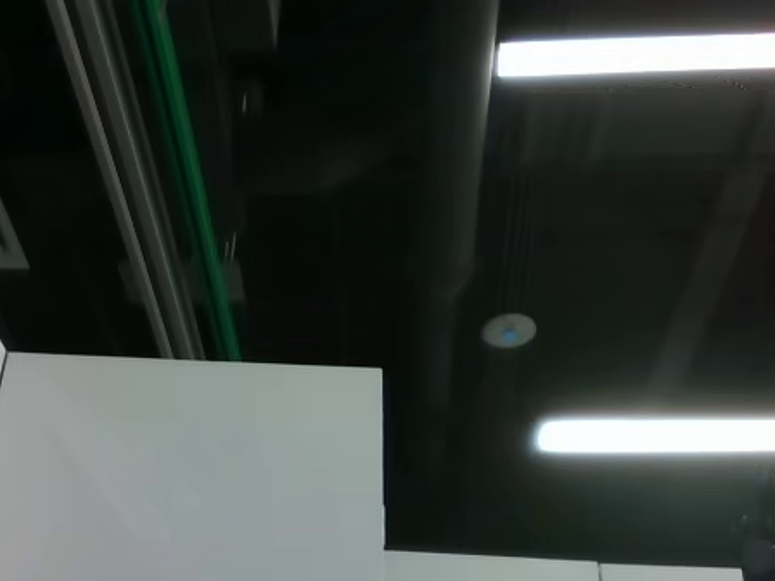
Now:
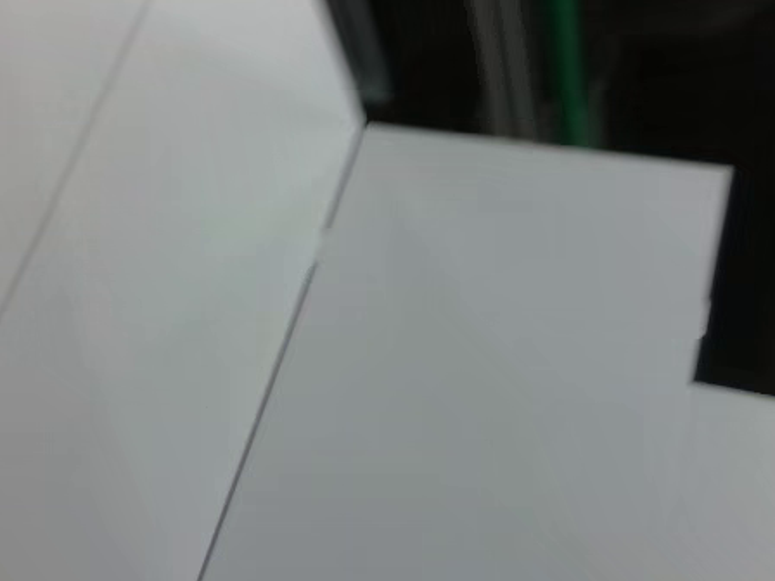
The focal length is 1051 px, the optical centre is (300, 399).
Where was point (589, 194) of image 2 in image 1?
[250, 409]
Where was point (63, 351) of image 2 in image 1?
out of view
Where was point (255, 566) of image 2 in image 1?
out of view
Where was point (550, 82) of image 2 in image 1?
[182, 246]
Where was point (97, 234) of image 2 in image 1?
out of view
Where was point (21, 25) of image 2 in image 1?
out of view
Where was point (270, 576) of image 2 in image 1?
out of view
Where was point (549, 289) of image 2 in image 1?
[228, 517]
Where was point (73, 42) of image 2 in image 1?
out of view
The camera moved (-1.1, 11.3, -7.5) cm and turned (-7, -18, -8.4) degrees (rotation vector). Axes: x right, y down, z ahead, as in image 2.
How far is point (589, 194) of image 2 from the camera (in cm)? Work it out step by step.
In image 1: (250, 409)
Lens distortion: small
Without the rotation = (250, 409) rotated by (7, 18, 8.4) degrees = (596, 295)
Disparity in y = 295 − 194 = 101 px
Pixels from centre = 295 − 399 = -104 px
Depth = (focal length × move down − pixels from centre × move ahead) / disparity = (1051 × 11.3 − (-104) × (-7.5)) / 101 = (11876.3 − 780) / 101 = 11096.3 / 101 = 109.9 cm
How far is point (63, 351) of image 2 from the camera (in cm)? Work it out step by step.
In image 1: out of view, so can't triangulate
Estimated depth ≈ 71.3 cm
